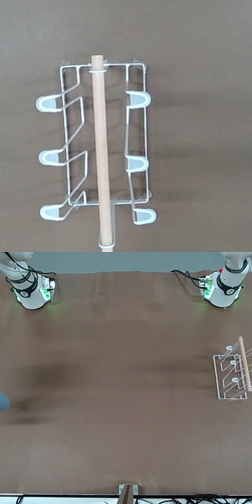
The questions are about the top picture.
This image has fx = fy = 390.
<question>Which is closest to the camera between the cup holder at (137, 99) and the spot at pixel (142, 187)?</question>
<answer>cup holder at (137, 99)</answer>
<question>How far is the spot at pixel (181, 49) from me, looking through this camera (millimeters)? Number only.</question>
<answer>608</answer>
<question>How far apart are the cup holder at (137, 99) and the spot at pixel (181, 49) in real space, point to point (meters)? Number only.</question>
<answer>0.136</answer>
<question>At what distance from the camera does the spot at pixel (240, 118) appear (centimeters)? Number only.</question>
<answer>62.9</answer>
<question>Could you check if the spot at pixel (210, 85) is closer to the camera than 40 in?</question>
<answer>yes</answer>
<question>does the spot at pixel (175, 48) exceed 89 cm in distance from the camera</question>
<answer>no</answer>
